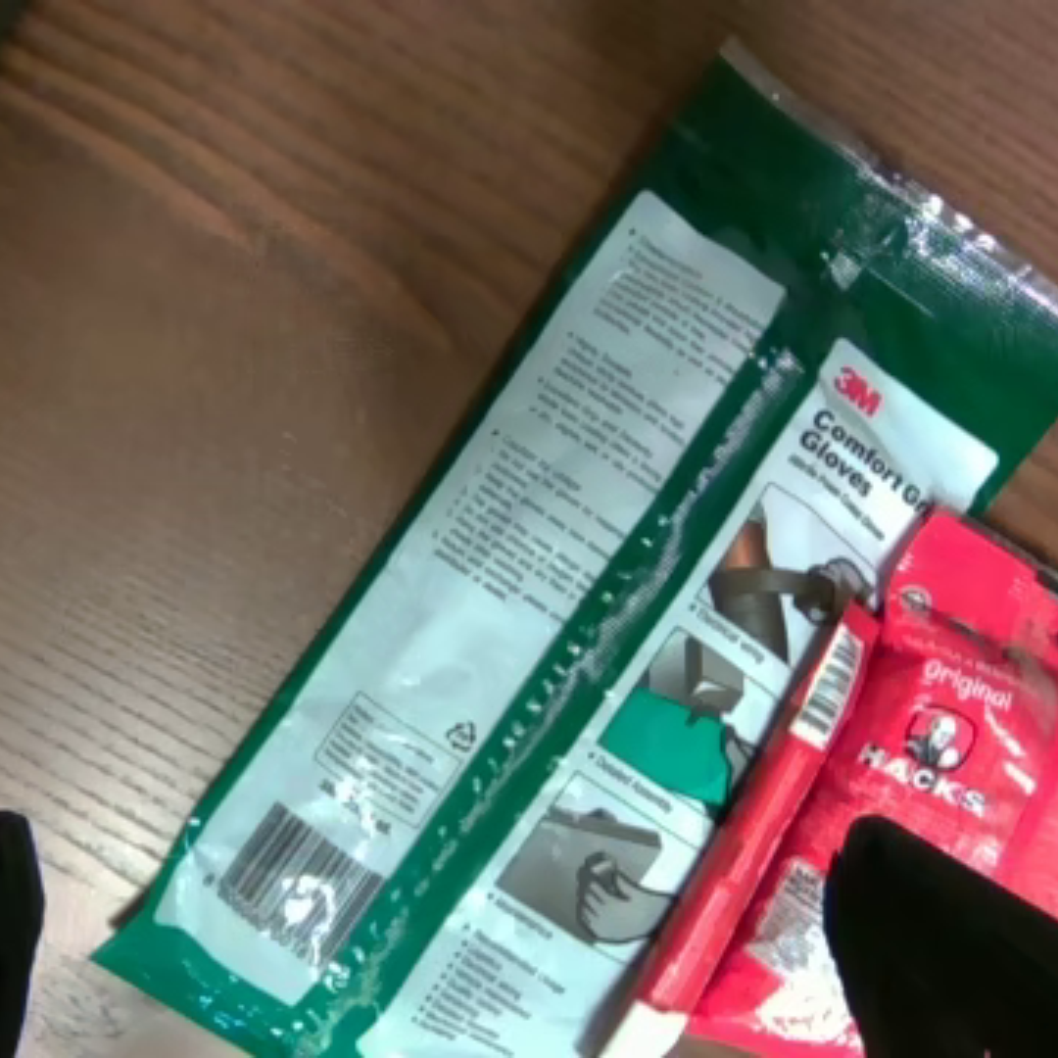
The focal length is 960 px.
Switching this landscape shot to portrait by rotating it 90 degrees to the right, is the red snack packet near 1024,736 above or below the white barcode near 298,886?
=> Below.
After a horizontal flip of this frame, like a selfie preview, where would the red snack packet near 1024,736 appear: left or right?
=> Left.
